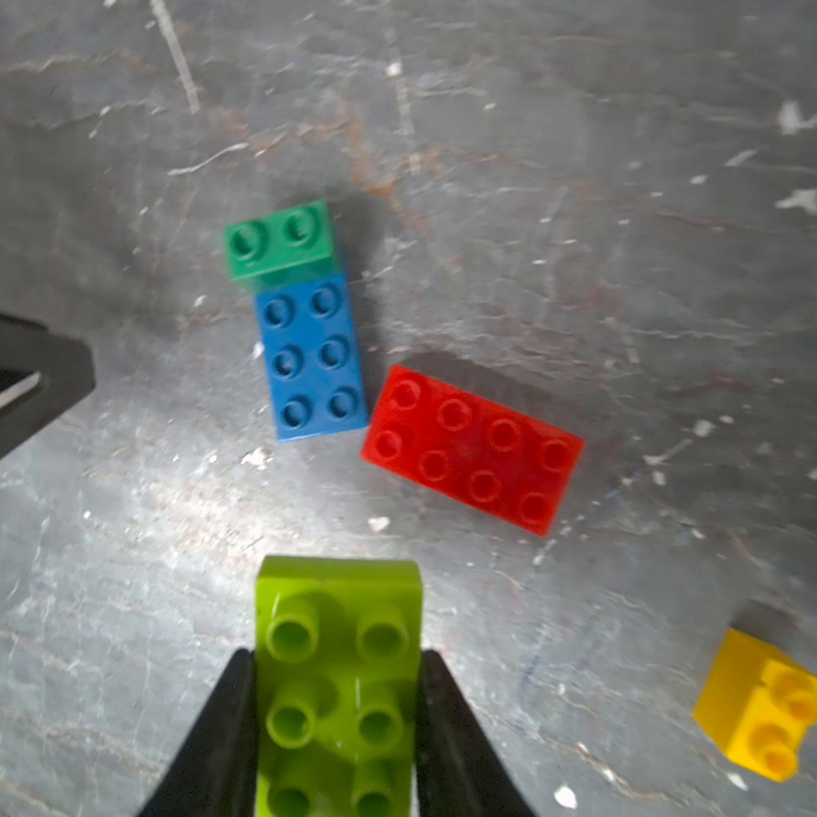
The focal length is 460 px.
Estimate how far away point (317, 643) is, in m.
0.08
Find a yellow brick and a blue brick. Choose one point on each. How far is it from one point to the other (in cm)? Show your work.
Yellow brick: pixel (760, 699), depth ≈ 13.4 cm
Blue brick: pixel (306, 321), depth ≈ 15.1 cm
Offset across the image ≈ 17.1 cm
Depth offset = 15.1 - 13.4 = 1.7 cm
Straight-line distance = sqrt(offset across the image^2 + depth offset^2) = sqrt(17.1^2 + 1.7^2) = 17.2 cm
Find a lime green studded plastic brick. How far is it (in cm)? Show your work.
Position in the image: (338, 611)
Opposite edges: (257, 686), (417, 686)
Size in the image = 417 - 257 = 160 px
Real size ≈ 2.9 cm
Depth = focal length * real size / size in the image = 460 * 2.9 / 160 = 8.3 cm
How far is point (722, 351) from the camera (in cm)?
14.6
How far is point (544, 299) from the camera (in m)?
0.15
